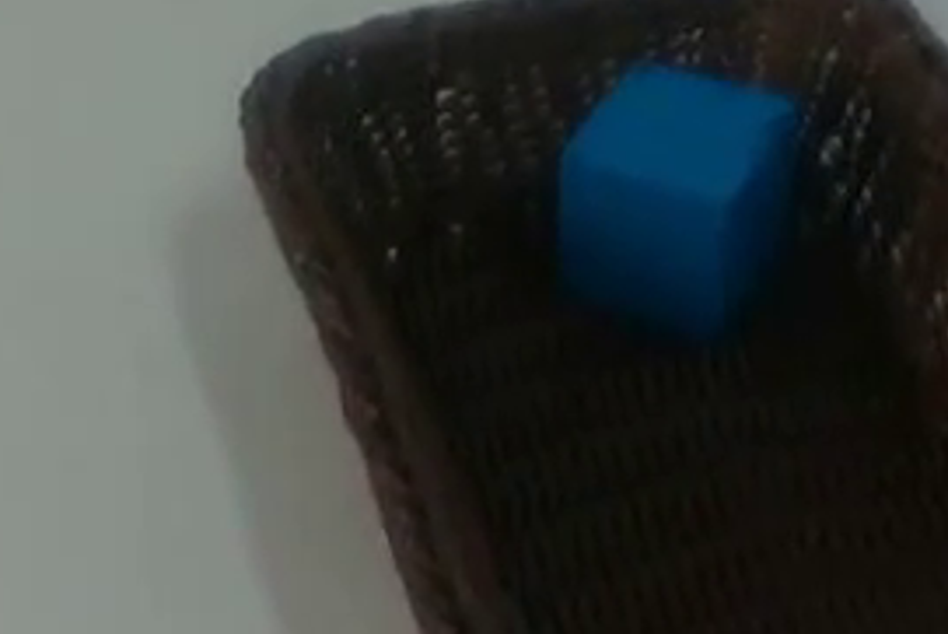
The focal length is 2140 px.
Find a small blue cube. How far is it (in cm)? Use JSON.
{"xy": [676, 169], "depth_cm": 56.4}
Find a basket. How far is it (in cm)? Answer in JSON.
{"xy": [942, 544], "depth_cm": 54.1}
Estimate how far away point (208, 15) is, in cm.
74.5
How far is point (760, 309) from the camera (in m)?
0.607
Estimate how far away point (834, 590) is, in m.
0.532
